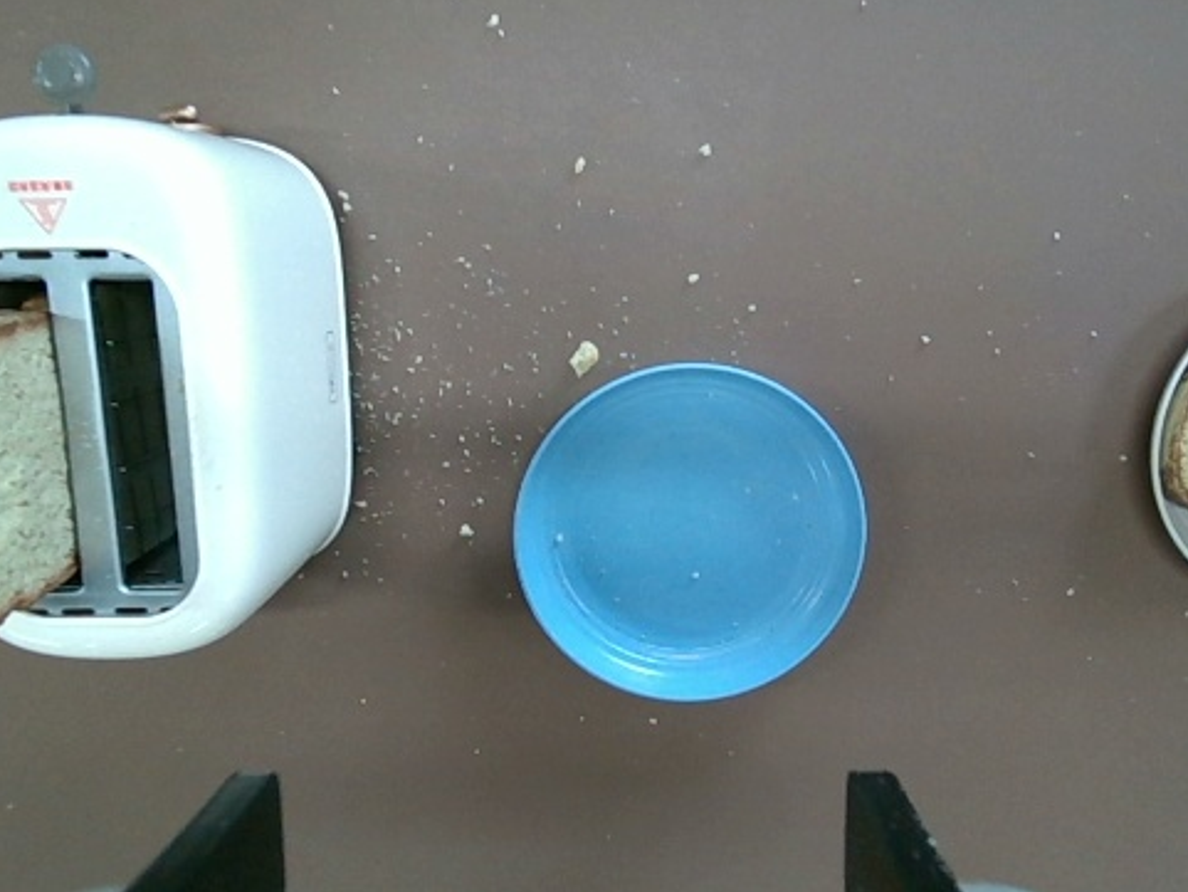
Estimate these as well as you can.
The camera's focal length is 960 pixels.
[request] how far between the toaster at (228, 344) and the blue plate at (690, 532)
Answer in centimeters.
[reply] 27.9 centimetres.
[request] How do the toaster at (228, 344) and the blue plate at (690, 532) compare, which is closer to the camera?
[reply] The toaster.
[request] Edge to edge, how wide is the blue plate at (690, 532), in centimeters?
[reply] 19.7 centimetres.
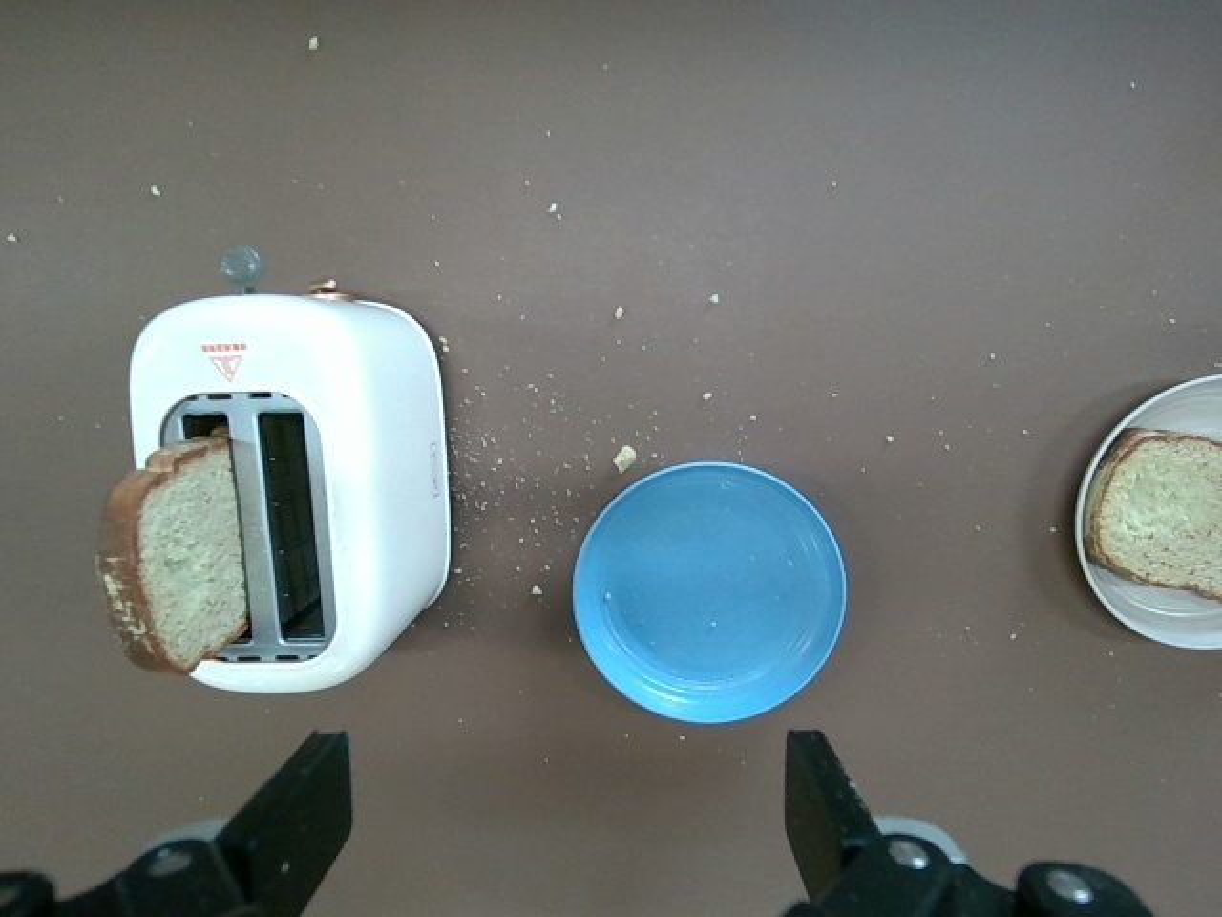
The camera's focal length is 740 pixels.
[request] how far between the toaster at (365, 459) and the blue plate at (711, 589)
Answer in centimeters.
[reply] 27.6 centimetres.
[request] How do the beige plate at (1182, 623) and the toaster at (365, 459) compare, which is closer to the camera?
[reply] The toaster.
